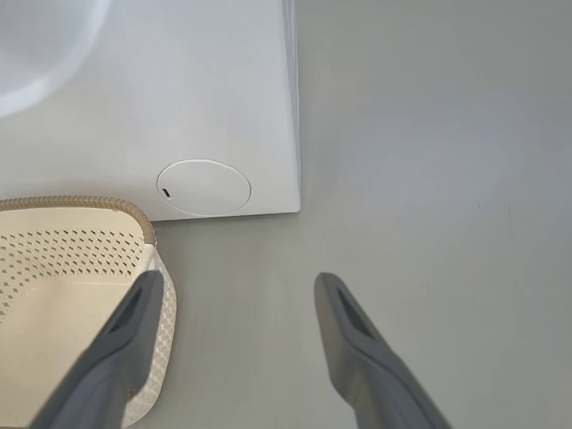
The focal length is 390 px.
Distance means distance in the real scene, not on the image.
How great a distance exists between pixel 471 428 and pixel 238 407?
0.208 meters

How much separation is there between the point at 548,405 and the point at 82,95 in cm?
48.2

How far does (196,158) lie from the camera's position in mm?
381

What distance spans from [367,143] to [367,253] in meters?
0.163

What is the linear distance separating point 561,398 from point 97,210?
457 millimetres

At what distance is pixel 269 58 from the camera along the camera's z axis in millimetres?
290

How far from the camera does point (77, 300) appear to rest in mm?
458

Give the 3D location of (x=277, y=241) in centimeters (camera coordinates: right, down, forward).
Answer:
(-1.1, 3.1, 46.9)

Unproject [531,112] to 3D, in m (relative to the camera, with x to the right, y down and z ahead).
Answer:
(0.307, -0.129, 0.528)

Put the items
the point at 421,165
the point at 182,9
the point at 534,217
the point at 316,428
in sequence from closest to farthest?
the point at 182,9 < the point at 316,428 < the point at 534,217 < the point at 421,165

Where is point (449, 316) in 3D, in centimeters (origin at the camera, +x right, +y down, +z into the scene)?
(16.1, 10.0, 40.6)

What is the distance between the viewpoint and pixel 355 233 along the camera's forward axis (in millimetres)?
464

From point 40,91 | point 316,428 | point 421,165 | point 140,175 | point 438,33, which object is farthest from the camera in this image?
point 438,33

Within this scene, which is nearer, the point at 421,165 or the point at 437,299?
the point at 437,299

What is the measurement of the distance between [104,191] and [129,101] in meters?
0.154

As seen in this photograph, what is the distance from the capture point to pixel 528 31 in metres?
0.603

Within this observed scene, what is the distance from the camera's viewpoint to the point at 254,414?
0.371 metres

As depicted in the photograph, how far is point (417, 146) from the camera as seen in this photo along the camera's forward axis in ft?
1.711

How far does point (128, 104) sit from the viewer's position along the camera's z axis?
31.6 cm

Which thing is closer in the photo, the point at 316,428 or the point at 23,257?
the point at 316,428

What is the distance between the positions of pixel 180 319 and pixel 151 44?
0.292m

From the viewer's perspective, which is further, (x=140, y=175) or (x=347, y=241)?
(x=347, y=241)

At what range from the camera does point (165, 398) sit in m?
0.385
